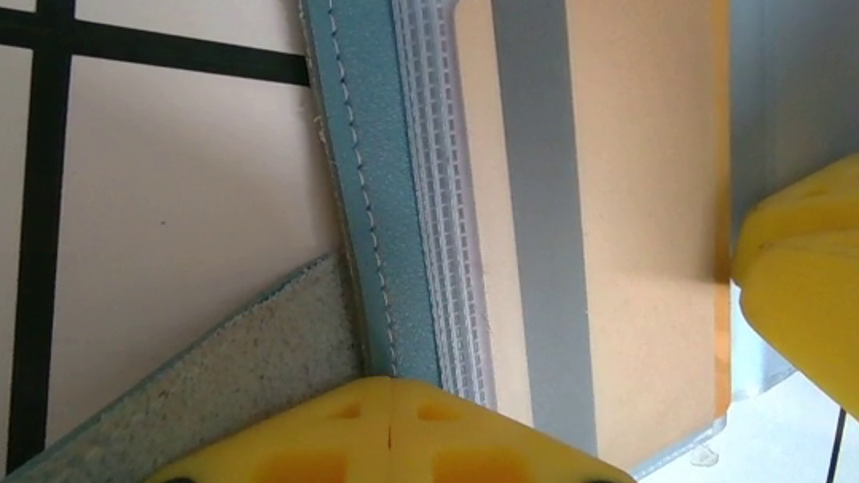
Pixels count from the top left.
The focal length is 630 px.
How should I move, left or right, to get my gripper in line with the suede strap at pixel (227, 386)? left
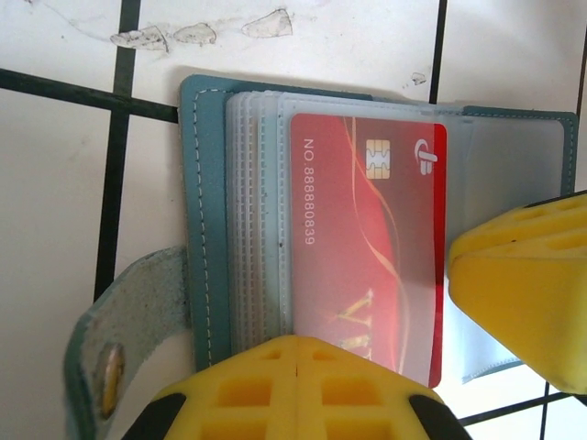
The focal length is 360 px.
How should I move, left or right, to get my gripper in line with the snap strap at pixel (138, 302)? left
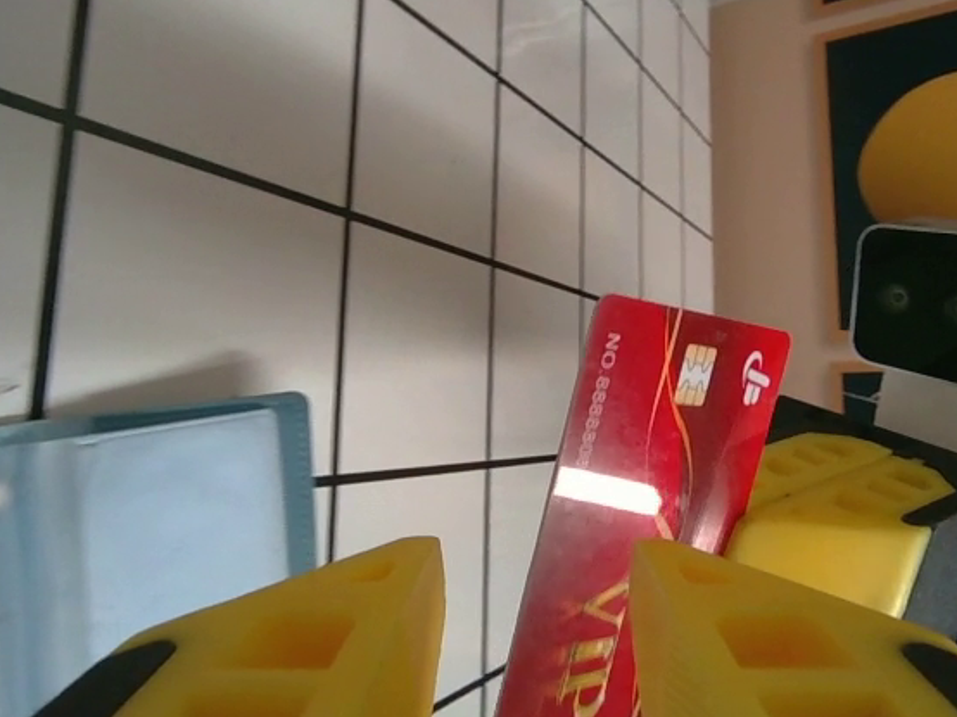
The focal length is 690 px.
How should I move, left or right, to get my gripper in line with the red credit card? right
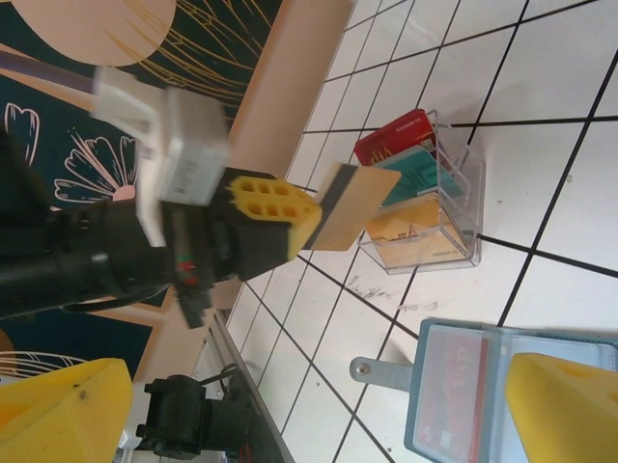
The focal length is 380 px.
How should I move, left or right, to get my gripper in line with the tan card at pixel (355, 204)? right
